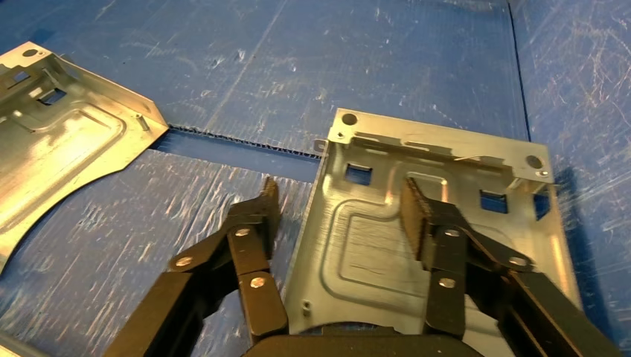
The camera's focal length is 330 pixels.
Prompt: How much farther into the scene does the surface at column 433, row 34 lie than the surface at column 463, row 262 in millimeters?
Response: The surface at column 433, row 34 sits 182 millimeters further back.

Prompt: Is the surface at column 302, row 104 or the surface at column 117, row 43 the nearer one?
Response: The surface at column 302, row 104 is in front.

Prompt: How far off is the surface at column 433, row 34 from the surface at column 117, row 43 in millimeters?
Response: Looks like 267 millimeters.

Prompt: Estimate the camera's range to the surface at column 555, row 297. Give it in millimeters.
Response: I'd estimate 85 millimeters.

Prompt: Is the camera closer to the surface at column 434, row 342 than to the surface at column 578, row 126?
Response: Yes

